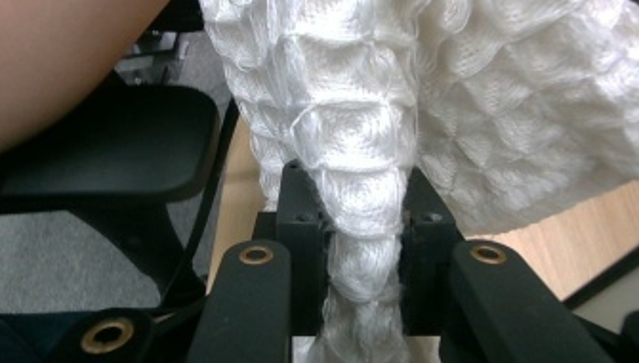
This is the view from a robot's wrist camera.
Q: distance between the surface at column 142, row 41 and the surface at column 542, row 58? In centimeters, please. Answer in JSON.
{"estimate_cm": 162.1}
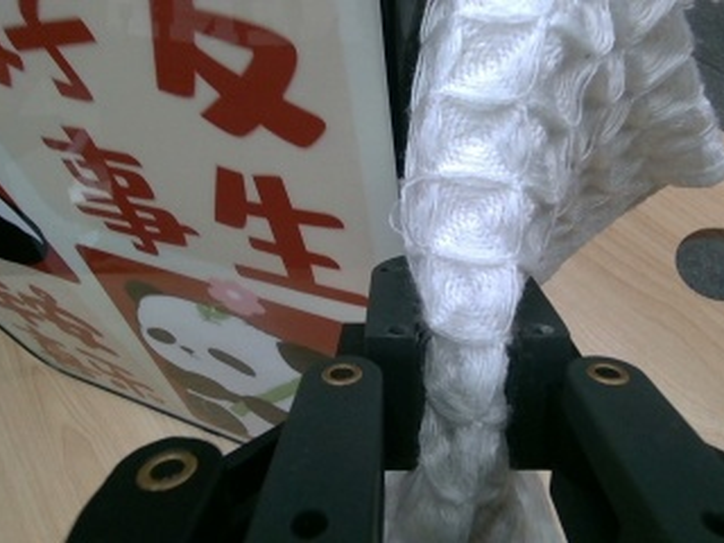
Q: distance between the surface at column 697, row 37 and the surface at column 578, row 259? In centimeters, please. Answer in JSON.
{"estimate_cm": 114.8}
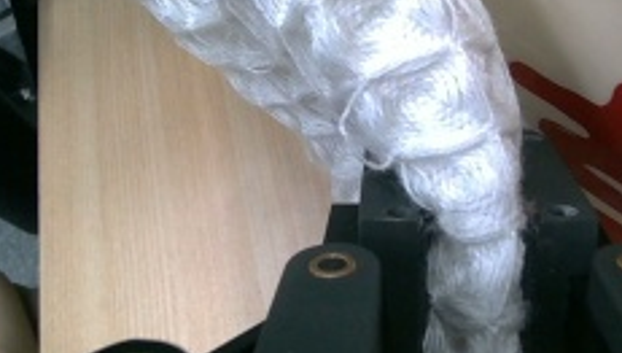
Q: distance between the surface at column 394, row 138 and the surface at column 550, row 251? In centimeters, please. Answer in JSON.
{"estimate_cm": 2.6}
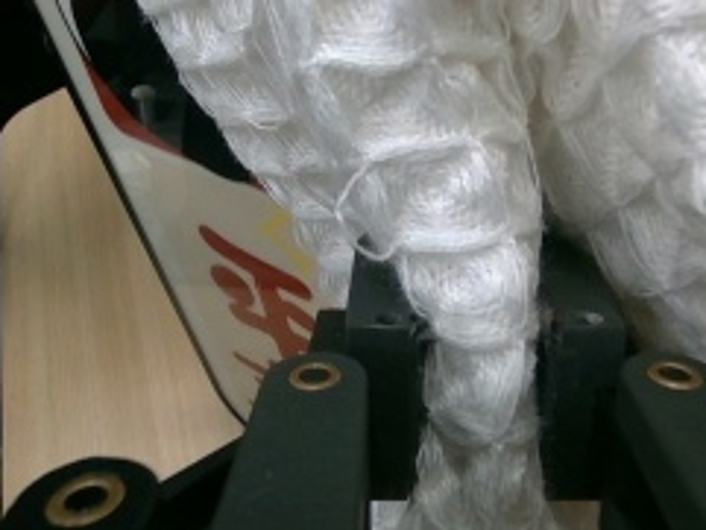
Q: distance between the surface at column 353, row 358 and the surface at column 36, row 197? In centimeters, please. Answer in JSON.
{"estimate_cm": 38.8}
